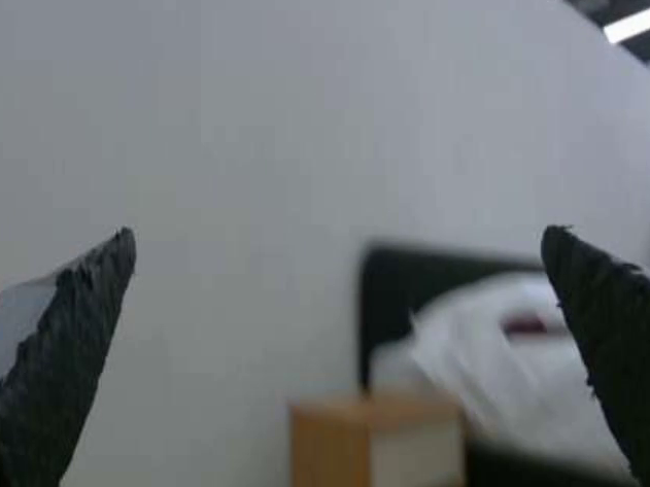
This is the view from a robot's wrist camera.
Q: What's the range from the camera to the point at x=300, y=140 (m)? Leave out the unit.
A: 1.73
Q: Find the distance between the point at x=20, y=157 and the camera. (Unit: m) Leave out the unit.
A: 1.18
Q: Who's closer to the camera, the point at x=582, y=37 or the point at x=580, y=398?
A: point at x=580, y=398
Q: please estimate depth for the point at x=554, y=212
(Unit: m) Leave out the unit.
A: 2.78
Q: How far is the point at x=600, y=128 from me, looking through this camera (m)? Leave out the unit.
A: 3.26
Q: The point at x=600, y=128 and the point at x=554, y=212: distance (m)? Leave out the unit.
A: 0.81
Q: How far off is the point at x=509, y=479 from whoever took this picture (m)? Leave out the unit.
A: 1.36
